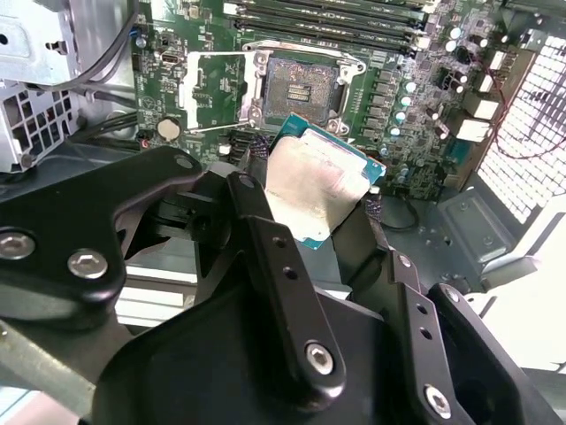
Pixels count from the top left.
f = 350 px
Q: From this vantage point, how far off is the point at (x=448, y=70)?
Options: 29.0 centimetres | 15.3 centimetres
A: 29.0 centimetres
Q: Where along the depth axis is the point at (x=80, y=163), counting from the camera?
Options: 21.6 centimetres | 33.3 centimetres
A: 33.3 centimetres
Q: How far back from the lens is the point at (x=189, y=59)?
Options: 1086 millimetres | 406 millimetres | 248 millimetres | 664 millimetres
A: 248 millimetres
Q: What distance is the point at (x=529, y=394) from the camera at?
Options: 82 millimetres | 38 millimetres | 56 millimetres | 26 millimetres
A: 82 millimetres
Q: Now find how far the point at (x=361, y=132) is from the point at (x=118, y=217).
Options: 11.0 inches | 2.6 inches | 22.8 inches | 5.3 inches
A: 11.0 inches
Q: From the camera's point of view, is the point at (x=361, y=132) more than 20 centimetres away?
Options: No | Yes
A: Yes
